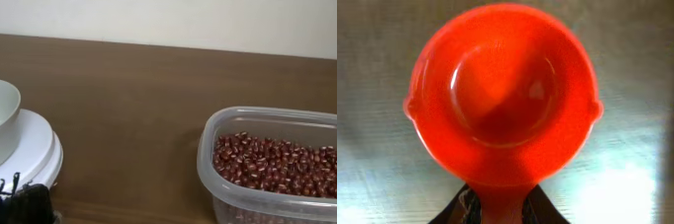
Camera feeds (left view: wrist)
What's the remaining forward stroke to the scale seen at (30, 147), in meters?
0.178 m

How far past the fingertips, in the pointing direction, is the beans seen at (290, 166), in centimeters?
15.6 cm

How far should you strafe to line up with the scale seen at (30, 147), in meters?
left: 0.171 m

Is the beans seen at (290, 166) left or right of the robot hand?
right

